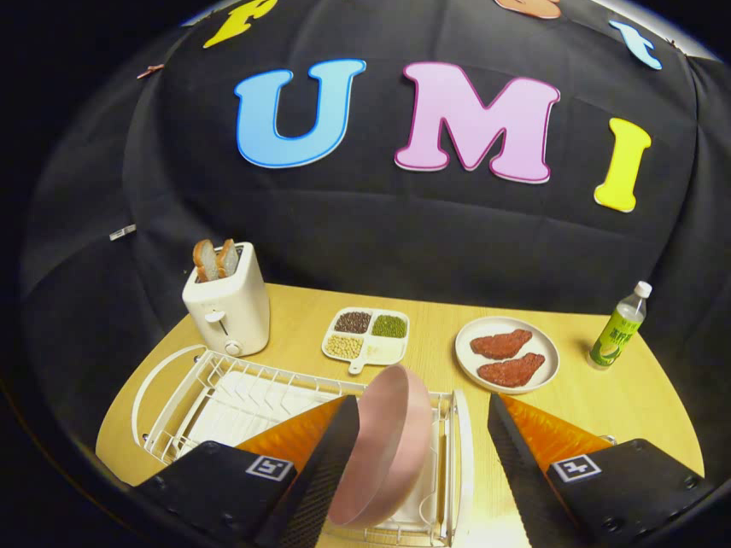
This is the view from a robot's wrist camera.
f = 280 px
the depth at point [597, 109]? A rough figure will do. Tell me briefly. I'd estimate 35 centimetres.
Could you figure out which of point [614, 392] and point [611, 370] is farther away? Tell me briefly. Point [611, 370] is further away.
Compared to point [233, 420], how much farther from the lens is point [248, 123]? A rough figure will do. Tell me briefly. About 17 centimetres further away.
